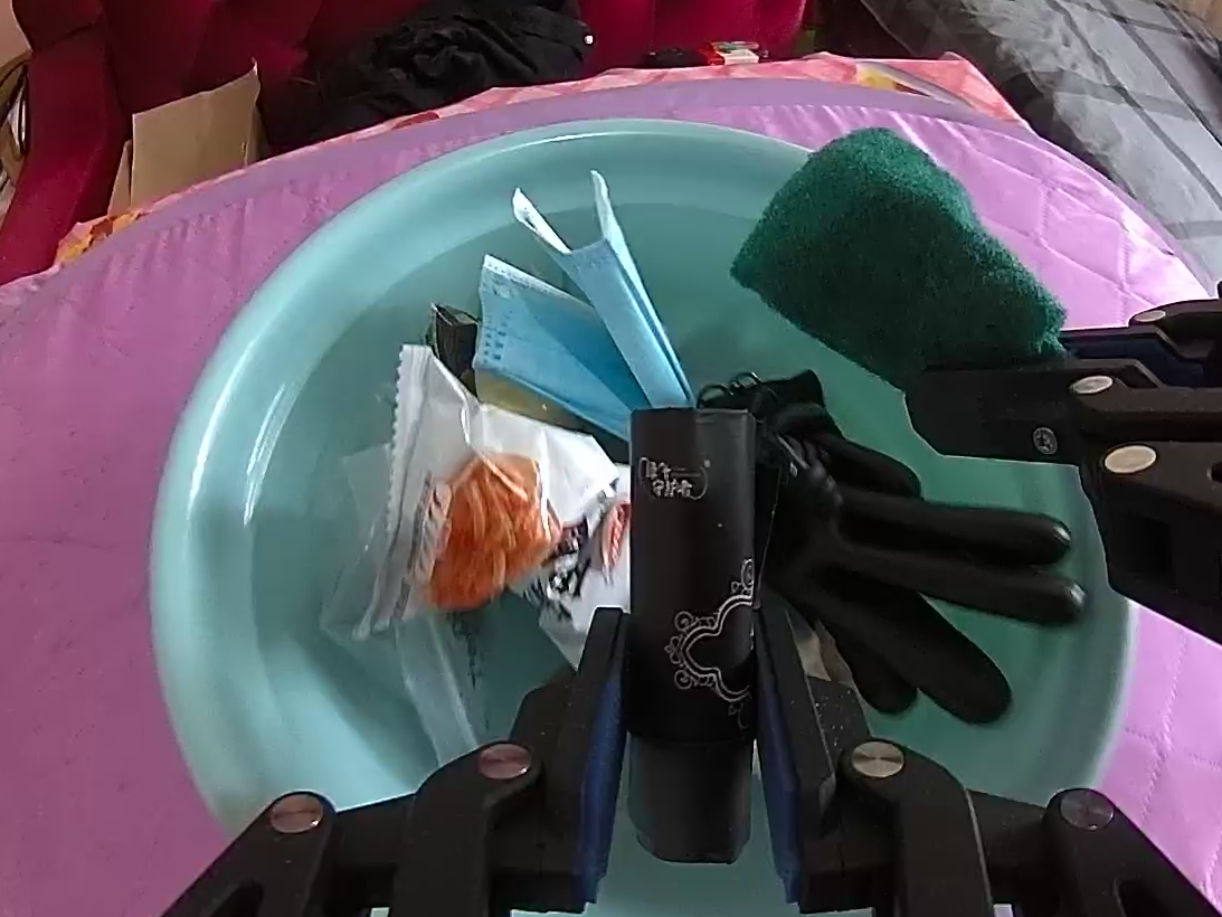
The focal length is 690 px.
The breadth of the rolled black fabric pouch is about 2 cm.
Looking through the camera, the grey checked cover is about 92 cm away.
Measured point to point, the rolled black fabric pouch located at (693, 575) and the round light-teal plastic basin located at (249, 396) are 14 cm apart.
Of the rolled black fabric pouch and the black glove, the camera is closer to the rolled black fabric pouch.
